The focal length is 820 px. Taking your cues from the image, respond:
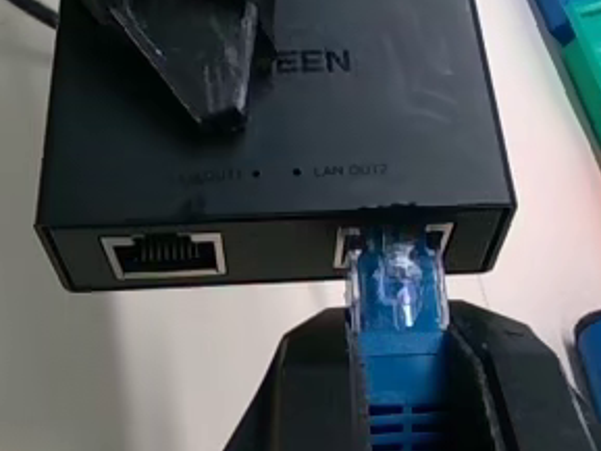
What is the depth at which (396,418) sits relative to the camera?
8.7 centimetres

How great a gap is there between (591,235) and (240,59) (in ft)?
1.254

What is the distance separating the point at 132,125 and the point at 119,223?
0.046ft

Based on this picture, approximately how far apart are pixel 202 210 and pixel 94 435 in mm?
90

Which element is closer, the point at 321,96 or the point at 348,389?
the point at 348,389

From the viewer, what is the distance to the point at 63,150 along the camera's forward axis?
0.106 meters

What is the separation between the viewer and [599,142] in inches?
20.62

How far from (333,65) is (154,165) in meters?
0.027

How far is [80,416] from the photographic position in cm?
17.5

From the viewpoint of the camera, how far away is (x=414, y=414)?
0.087 metres

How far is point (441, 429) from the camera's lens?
0.285 ft

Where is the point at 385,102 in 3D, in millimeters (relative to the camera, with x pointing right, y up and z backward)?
(11, 16, -109)

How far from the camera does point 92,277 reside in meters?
0.113

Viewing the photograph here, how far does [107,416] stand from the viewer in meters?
0.179

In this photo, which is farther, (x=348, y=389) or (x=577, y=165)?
(x=577, y=165)

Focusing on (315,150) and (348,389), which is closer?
(348,389)

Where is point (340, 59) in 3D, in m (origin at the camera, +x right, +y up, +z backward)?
(0.005, 0.022, -0.110)
